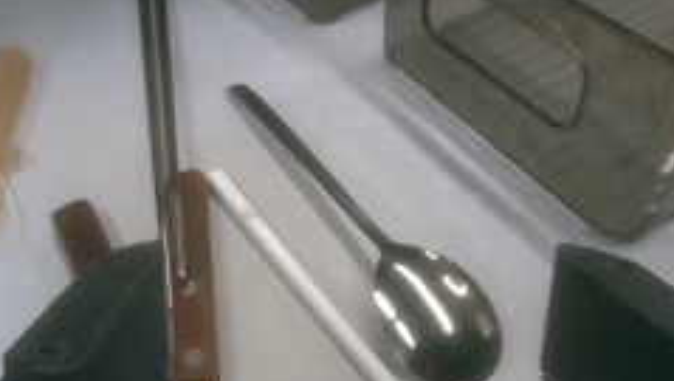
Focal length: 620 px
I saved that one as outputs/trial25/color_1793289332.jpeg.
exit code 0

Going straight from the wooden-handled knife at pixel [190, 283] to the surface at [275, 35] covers 167 millimeters.
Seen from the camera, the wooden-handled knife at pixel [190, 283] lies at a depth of 207 millimeters.
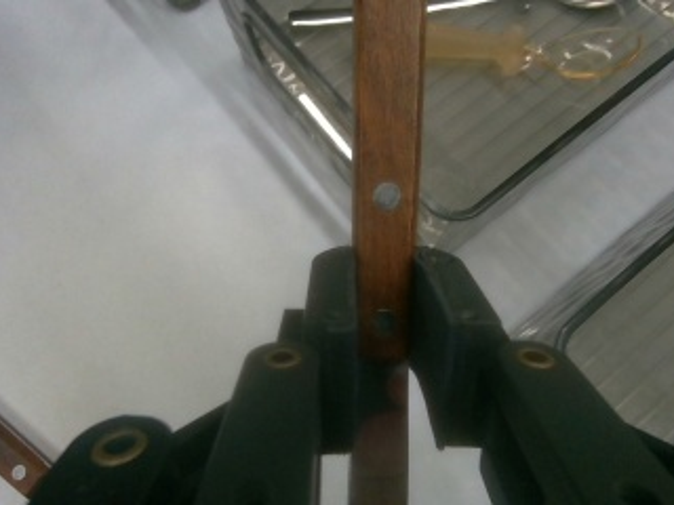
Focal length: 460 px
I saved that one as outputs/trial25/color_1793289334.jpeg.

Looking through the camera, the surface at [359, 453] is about 89 millimeters away.
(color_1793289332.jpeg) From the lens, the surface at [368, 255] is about 228 millimeters away.
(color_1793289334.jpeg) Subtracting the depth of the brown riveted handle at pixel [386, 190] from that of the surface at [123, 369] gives 125 millimeters.
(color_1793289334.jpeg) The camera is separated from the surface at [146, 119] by 235 millimeters.
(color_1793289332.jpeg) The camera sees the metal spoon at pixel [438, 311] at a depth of 198 millimeters.
